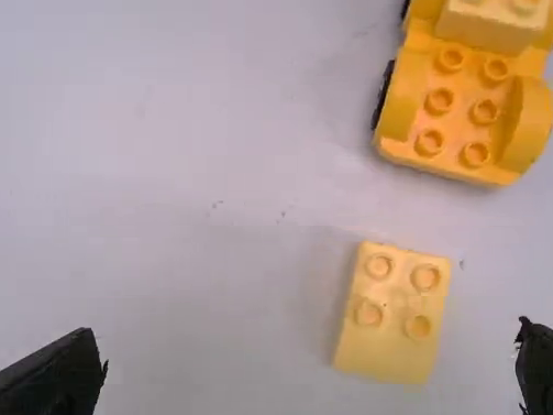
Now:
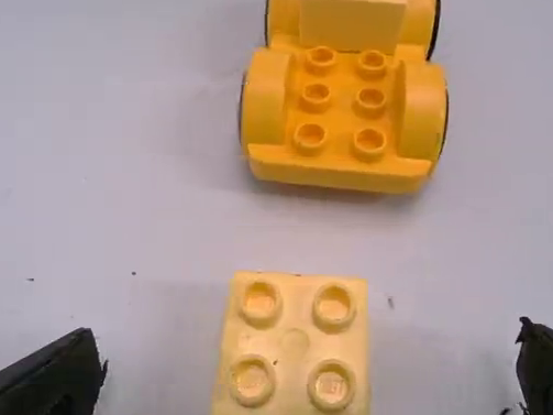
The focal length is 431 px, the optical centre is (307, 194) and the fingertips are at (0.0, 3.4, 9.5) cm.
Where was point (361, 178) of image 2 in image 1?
[462, 178]
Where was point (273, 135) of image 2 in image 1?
[402, 135]
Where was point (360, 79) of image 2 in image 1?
[481, 84]
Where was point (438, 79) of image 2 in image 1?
[549, 106]
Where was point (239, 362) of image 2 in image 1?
[362, 302]
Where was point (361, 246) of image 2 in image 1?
[449, 218]
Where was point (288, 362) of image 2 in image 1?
[392, 306]
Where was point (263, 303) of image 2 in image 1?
[381, 265]
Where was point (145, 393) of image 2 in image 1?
[289, 297]
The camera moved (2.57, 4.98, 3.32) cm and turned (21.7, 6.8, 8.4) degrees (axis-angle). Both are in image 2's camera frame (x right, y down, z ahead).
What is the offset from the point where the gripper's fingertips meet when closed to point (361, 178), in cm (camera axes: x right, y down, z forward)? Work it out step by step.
Same point in image 1: (462, 178)
Lens distortion: small
Without the rotation = (462, 178) rotated by (-21.7, -6.8, -8.4) degrees = (420, 324)
Disparity in y = 324 - 178 = 146 px
Pixels from centre = 324 - 194 = 130 px
Depth = (focal length * move down - pixels from centre * move ahead) / disparity = (431 * 4.98 - 130 * 3.32) / 146 = (2146.38 - 431.6) / 146 = 1714.78 / 146 = 11.7 cm
Right of the camera = (x - centre x) * depth / focal length = (361 - 307) * 11.7 / 431 = 1.5 cm
Down from the camera = (y - centre y) * depth / focal length = (178 - 194) * 11.7 / 431 = -0.4 cm
From the fingertips = (right, down, depth) - fingertips = (1.5, -0.4, 11.7) - (0.0, 3.4, 9.5) = (1.5, -3.8, 2.2) cm
Between the fingers? no
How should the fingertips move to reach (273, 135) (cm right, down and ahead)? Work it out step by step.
Same point in image 1: (402, 135)
Lens distortion: small
Without the rotation = (402, 135) rotated by (-21.7, -6.8, -8.4) degrees = (353, 290)
Disparity in y = 290 - 135 = 155 px
Pixels from centre = 290 - 194 = 96 px
Depth = (focal length * move down - pixels from centre * move ahead) / disparity = (431 * 4.98 - 96 * 3.32) / 155 = (2146.38 - 318.72) / 155 = 1827.66 / 155 = 11.8 cm
Right of the camera = (x - centre x) * depth / focal length = (273 - 307) * 11.8 / 431 = -0.9 cm
Down from the camera = (y - centre y) * depth / focal length = (135 - 194) * 11.8 / 431 = -1.6 cm
From the fingertips = (right, down, depth) - fingertips = (-0.9, -1.6, 11.8) - (0.0, 3.4, 9.5) = (-0.9, -5.0, 2.3) cm
Between the fingers? no
